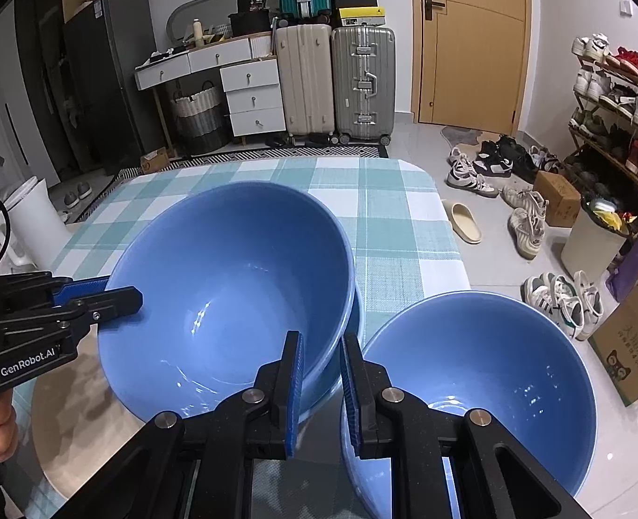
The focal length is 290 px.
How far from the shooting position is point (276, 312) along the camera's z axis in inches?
8.60

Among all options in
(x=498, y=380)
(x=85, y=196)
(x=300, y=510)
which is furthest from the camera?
(x=85, y=196)

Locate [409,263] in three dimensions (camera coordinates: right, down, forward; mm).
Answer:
(115, 4, 354)

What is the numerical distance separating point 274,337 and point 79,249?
1.718 ft

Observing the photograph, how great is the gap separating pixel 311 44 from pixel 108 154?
79.47 inches

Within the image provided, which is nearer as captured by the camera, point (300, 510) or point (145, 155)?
point (300, 510)

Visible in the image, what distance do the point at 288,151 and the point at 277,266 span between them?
1786 mm

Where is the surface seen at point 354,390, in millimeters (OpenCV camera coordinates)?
(11, 40, 81)

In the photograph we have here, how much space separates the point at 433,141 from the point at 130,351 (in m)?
2.201

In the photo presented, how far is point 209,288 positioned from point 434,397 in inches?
8.36

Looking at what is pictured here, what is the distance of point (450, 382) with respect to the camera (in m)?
0.210

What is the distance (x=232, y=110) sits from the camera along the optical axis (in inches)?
71.07

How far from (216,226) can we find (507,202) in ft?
5.044

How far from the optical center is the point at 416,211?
429mm

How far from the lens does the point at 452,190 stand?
4.477 ft

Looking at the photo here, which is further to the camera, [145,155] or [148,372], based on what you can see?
[145,155]

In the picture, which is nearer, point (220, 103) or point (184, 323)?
point (184, 323)

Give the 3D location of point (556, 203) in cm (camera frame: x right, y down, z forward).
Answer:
(121.3, -30.3, 106.9)

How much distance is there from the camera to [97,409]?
208 millimetres

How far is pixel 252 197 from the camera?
220 mm

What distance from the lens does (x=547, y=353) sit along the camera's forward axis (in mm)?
162

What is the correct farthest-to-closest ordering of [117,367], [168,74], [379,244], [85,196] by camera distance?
[85,196], [168,74], [379,244], [117,367]

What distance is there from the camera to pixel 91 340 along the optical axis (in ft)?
0.877
